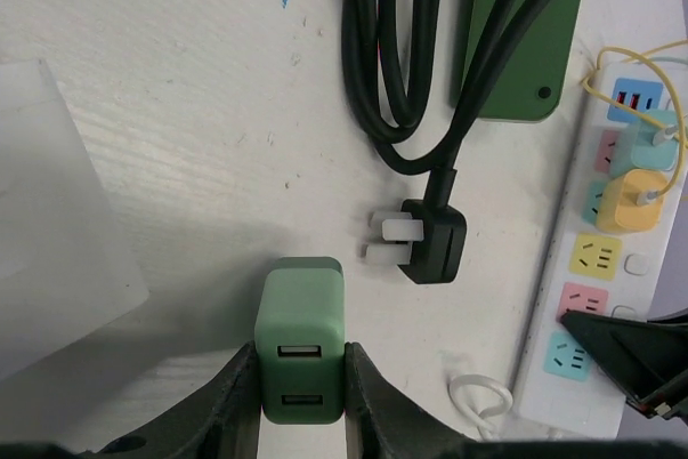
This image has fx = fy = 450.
The depth of the power strip at x=598, y=272 relative to the teal plug at x=298, y=327, from the camera's perspective: farther.
Centring the power strip at x=598, y=272 horizontally in the photo means moving it to the left.
the teal plug at x=298, y=327 is the destination; in depth from the camera, the yellow plug at x=621, y=215 goes closer
Centring the yellow plug at x=621, y=215 horizontally in the photo means moving it to the left.
To place the yellow plug at x=621, y=215 at the teal plug at x=298, y=327, the robot would have to move it horizontally to the left in the image.
Looking at the image, the yellow plug at x=621, y=215 is positioned relative to the teal plug at x=298, y=327 in this vertical direction: up.
